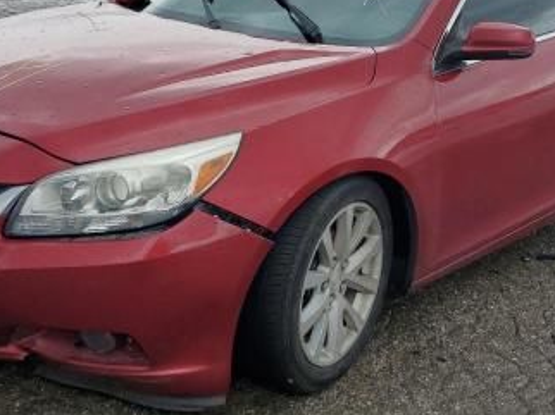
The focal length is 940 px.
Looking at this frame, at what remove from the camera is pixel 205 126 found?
2706mm

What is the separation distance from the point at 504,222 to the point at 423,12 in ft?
2.99

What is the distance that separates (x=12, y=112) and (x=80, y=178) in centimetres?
34

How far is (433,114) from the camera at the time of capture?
3.22 metres

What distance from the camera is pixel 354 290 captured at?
3169 millimetres

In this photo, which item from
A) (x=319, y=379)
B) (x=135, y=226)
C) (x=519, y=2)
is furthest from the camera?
(x=519, y=2)

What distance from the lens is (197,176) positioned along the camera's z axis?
8.66 feet

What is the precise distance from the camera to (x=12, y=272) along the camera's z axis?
8.34 ft

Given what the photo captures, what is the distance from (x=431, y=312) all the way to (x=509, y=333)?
311 millimetres

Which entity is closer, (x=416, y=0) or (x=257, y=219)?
(x=257, y=219)

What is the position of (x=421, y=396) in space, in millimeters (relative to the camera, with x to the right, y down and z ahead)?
(479, 628, 3183)

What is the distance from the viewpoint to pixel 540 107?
12.1ft

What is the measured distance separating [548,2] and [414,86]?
1.09 metres

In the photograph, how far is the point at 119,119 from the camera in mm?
2670

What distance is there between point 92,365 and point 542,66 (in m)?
2.13

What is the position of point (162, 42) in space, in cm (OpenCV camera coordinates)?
(-40, -58, 329)

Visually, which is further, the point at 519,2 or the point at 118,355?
the point at 519,2

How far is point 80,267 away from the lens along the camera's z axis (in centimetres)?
254

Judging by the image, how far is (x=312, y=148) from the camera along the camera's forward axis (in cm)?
283

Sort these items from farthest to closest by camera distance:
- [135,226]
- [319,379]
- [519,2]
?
[519,2], [319,379], [135,226]

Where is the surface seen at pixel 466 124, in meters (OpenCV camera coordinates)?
(0.67, -0.30, 3.34)

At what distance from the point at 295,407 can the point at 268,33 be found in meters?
1.33
